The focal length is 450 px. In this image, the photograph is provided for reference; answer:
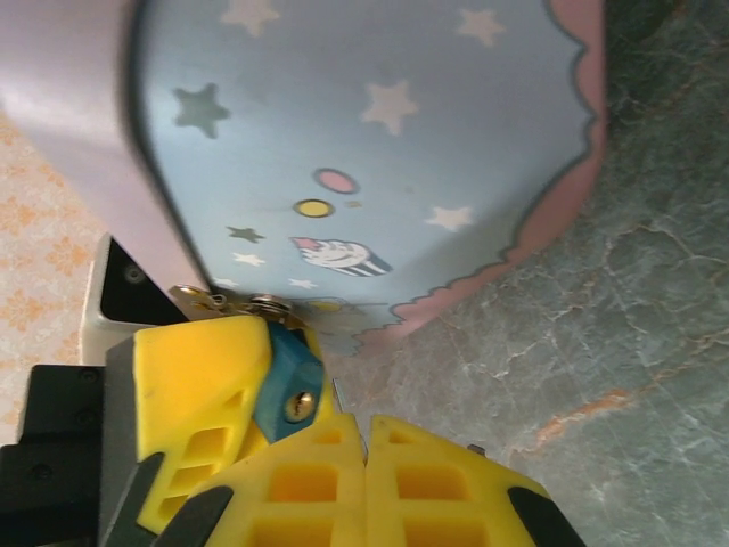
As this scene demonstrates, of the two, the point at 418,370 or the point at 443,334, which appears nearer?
the point at 443,334

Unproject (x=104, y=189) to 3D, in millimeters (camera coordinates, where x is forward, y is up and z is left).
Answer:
(73, 13, 44)

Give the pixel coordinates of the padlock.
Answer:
(292,381)

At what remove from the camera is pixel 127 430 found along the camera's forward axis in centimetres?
11.1

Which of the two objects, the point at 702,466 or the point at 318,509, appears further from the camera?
the point at 702,466

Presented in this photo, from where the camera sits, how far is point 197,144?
0.203 ft

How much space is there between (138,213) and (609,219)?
12.8cm

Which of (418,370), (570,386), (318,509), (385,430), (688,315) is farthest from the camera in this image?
(418,370)

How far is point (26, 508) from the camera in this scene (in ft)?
0.414

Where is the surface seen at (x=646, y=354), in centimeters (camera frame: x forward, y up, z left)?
(13.0, -2.5, -8.2)

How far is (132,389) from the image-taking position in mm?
113

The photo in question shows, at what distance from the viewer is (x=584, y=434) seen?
155 mm

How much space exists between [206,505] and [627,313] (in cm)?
12.6

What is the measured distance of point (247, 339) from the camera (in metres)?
0.112

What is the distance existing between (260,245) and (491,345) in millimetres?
139

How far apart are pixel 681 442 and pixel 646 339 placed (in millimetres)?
29

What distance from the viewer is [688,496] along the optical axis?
124 mm

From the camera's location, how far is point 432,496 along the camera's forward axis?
74 millimetres
